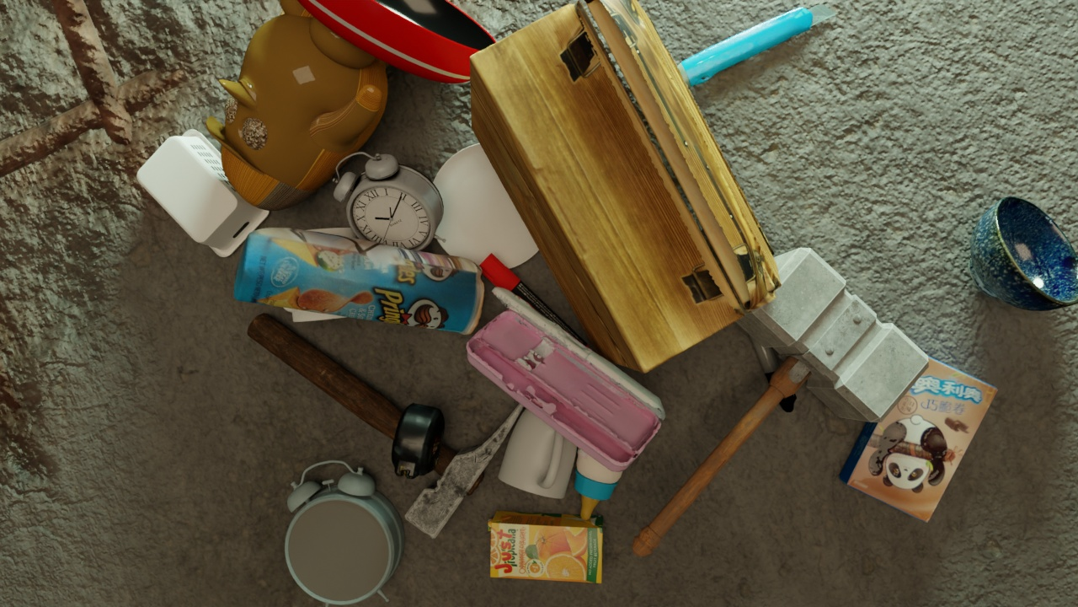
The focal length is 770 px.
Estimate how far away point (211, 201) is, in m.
0.801
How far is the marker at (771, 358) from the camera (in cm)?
79.5
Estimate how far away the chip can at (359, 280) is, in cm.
74.8
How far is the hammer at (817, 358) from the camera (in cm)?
73.5
